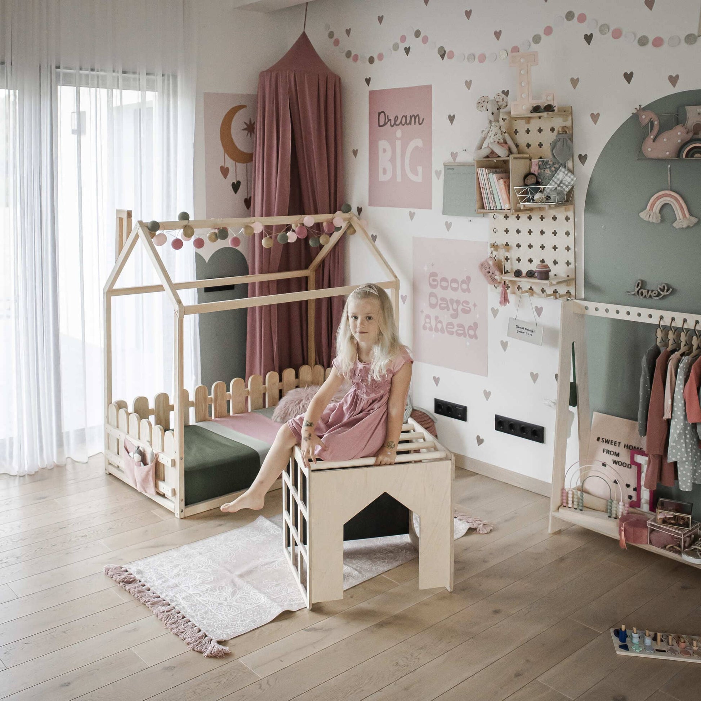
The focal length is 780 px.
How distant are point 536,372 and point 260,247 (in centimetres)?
160

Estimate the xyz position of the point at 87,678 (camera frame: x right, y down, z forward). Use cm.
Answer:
(-73, 92, 218)

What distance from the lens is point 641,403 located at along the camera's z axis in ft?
9.38

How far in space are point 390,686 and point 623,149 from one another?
212cm

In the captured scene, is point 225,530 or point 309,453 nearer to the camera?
point 309,453

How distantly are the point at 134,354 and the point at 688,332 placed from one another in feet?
8.51

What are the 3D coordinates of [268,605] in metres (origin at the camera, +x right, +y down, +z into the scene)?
(-0.27, 0.84, 2.57)

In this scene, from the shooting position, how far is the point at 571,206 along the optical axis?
321cm

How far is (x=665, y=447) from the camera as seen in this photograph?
283 cm

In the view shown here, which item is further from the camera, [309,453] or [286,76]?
[286,76]

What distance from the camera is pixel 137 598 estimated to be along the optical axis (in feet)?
8.60

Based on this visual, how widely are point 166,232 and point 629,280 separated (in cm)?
235

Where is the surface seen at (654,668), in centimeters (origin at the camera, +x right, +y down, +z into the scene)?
(87, 92, 225)

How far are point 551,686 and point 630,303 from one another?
1527mm

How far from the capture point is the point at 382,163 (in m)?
4.03

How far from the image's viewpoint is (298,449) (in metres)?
2.70

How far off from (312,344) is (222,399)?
69 centimetres

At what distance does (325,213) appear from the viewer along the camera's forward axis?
419 cm

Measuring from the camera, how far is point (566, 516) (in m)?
3.09

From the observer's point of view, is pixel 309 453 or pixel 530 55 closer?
pixel 309 453

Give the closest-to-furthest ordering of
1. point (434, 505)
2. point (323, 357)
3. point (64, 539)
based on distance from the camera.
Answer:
point (434, 505) < point (64, 539) < point (323, 357)

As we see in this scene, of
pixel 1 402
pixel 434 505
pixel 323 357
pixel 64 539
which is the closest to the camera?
pixel 434 505

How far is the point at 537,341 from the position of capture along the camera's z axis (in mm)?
3412
